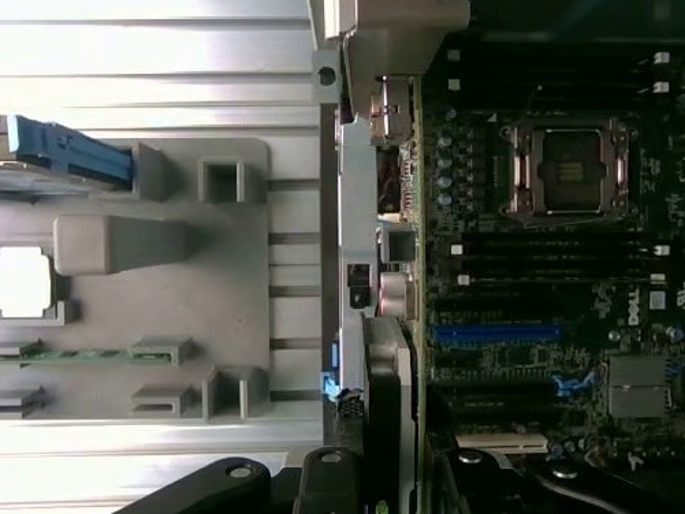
1. Which has the lower depth value, the motherboard at pixel (587, 290) or the gpu at pixel (390, 460)?
The gpu
2. Which has the lower depth value, the point at (640, 190) or the point at (395, 475)?
The point at (395, 475)
3. Say how far the point at (395, 475) is from the gpu at pixel (390, 460).
0.4 cm
4. Camera-to-point at (492, 197) range?
38.3 cm
5. please estimate depth for the point at (241, 338)
40.7 cm
6. What's the spatial distance between the point at (492, 197) and the motherboard at pixel (587, 290)?
9.8 cm
7. the depth at the point at (246, 82)?
40.1 cm
8. Where along the depth axis is the point at (220, 302), counting from the camera?
40.5 cm
